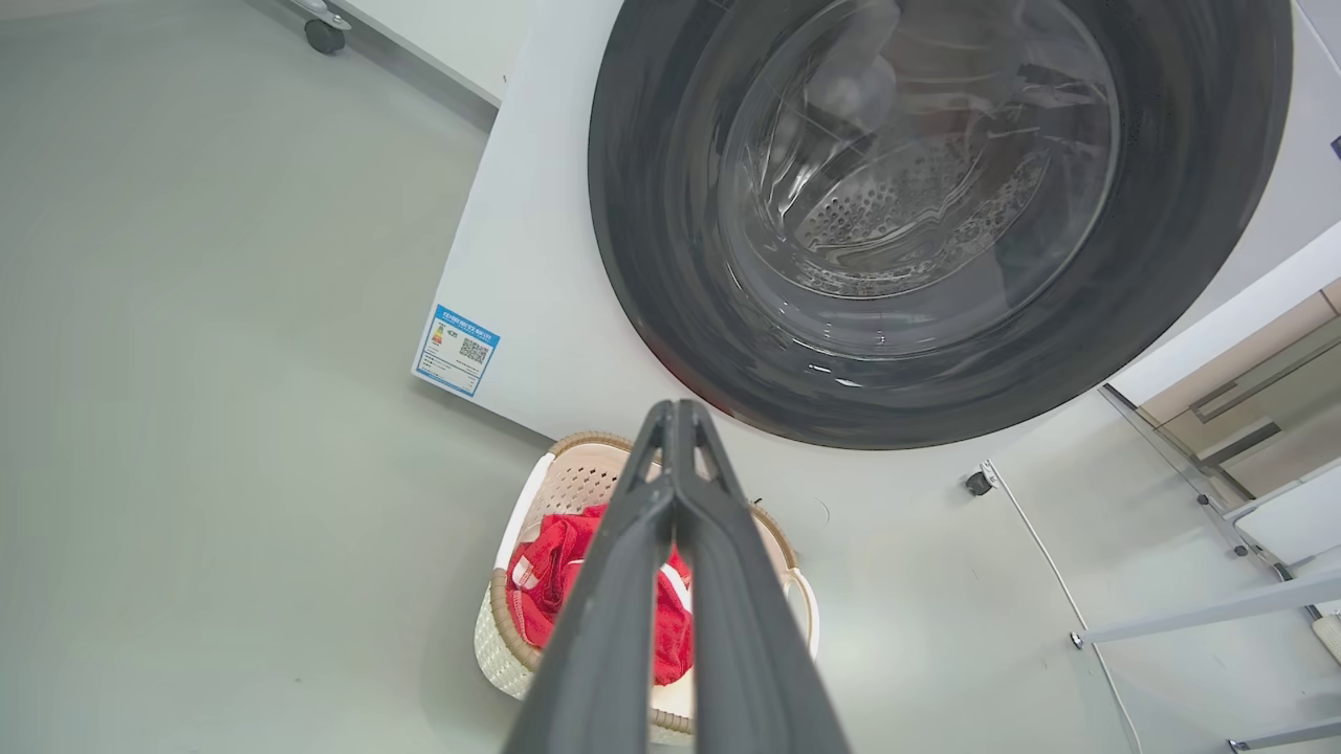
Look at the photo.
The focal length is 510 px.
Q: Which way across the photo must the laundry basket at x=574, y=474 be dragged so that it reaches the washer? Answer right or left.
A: right
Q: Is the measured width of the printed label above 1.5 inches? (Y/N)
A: Y.
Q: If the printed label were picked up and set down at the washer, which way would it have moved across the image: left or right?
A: right
